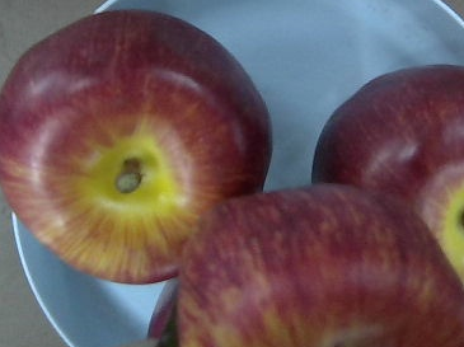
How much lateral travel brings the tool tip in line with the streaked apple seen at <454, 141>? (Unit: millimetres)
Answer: right 39 mm
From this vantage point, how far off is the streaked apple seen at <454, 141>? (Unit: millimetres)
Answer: about 160 mm
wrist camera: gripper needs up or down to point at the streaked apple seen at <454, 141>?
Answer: up
